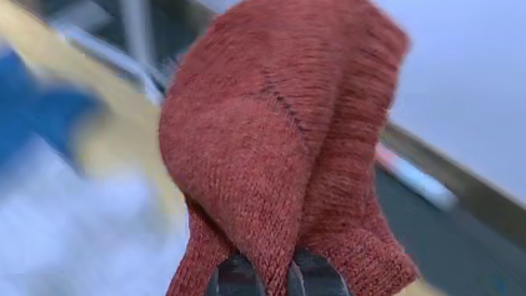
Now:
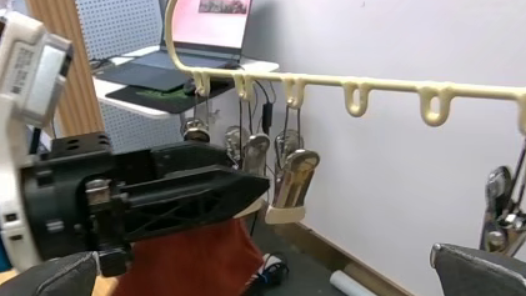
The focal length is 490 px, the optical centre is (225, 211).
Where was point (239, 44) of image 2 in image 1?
out of view
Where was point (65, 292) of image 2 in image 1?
on the gripper
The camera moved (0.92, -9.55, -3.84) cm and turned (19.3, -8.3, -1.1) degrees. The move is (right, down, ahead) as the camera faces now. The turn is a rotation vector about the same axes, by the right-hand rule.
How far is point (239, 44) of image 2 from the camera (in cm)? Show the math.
In image 1: out of view, so can't triangulate
Depth by eye ≈ 122.5 cm
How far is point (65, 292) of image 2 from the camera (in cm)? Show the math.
In image 1: it moves with the camera, so can't triangulate
Depth by eye ≈ 8.4 cm
